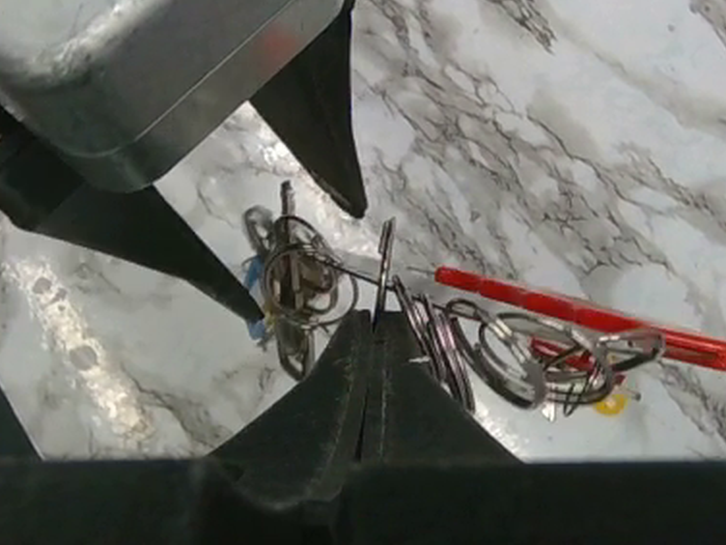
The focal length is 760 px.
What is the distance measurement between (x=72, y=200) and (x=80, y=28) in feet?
0.239

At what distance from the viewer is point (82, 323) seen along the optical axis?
435mm

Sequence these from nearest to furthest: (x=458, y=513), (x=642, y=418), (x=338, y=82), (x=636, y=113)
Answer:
(x=458, y=513)
(x=338, y=82)
(x=642, y=418)
(x=636, y=113)

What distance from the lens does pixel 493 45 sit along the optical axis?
0.463m

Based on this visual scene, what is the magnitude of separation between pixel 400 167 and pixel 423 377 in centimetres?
35.2

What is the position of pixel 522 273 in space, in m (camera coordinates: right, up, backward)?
(0.094, 0.000, -0.441)

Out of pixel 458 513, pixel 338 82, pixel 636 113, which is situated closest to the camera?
pixel 458 513

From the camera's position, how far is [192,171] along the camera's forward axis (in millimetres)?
448

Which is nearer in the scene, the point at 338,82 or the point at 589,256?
the point at 338,82

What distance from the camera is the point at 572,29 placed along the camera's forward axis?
465mm

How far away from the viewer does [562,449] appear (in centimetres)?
42.6

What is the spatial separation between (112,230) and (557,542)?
0.149 m

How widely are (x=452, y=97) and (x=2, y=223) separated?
0.273m

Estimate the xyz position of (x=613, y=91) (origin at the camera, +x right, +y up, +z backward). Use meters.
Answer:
(0.156, 0.113, -0.459)

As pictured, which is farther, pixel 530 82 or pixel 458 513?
pixel 530 82

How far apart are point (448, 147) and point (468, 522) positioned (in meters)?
0.431

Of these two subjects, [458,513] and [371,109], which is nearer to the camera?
[458,513]

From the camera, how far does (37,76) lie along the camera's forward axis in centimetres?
8.6

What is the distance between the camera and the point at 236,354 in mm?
433

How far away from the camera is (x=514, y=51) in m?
0.462

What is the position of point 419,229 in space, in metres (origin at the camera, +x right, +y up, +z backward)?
(0.034, 0.026, -0.445)

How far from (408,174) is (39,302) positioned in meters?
0.222

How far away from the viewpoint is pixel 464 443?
8.4cm
